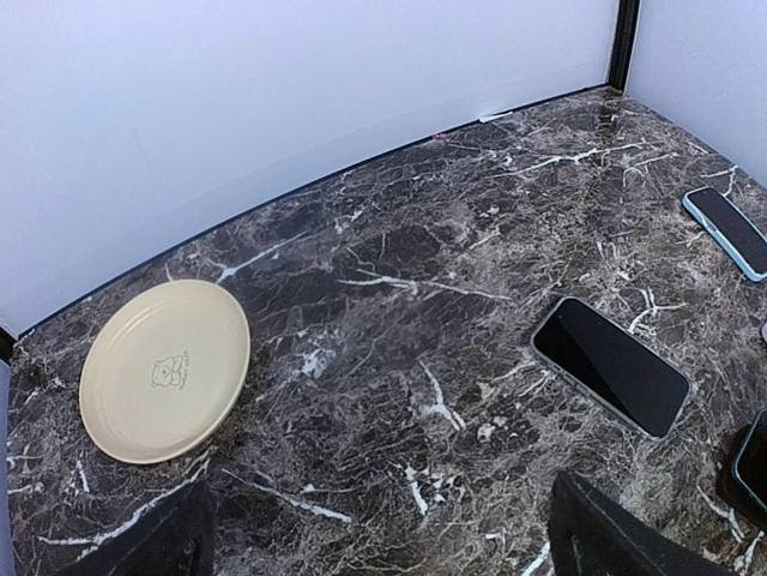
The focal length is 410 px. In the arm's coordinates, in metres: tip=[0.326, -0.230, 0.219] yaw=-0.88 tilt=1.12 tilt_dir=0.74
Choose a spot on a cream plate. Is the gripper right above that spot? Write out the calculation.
Cream plate: pixel (165, 370)
Going straight down, the gripper lands at: (414, 553)
Error right in the picture ~ -0.235 m
Error up in the picture ~ 0.159 m
Picture right, in the arm's axes = (cos(yaw), sin(yaw)) = (cos(-0.88), sin(-0.88)) = (0.637, -0.771)
Picture up, in the arm's axes = (-sin(yaw), cos(yaw)) = (0.771, 0.637)
Move = error right * picture right + error up * picture up = -0.235 * (0.637, -0.771) + 0.159 * (0.771, 0.637) = (-0.027, 0.282) m
New position = tip + move = (0.326, -0.230) + (-0.027, 0.282) = (0.299, 0.052) m
Distance to move = sqrt((-0.027)**2 + 0.282**2) = 0.283 m
Lined up (within 0.02 m)? 0.283 >= 0.02, so no
